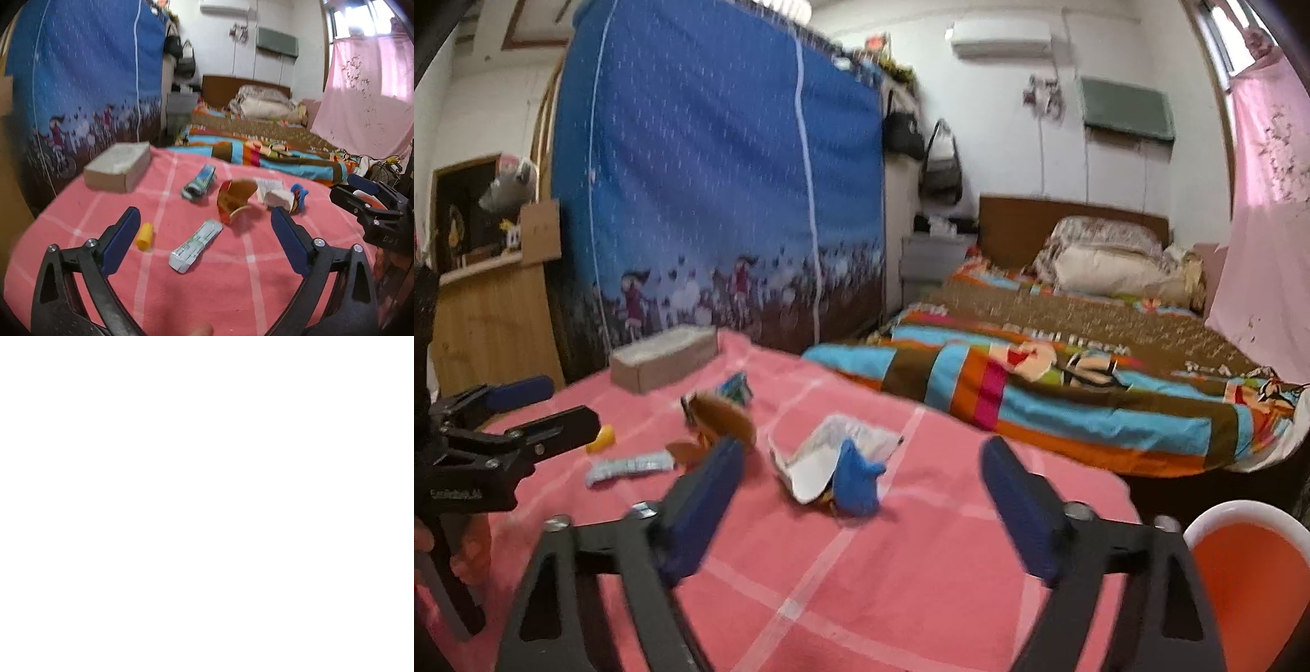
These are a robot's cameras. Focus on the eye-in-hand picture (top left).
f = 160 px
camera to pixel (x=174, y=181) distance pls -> 10.2 inches
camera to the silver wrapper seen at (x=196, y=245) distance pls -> 5.8 inches
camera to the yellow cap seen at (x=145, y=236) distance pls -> 5.7 inches
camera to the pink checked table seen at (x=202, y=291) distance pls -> 4.5 inches
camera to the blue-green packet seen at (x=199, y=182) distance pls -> 9.2 inches
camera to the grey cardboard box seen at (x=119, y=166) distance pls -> 9.0 inches
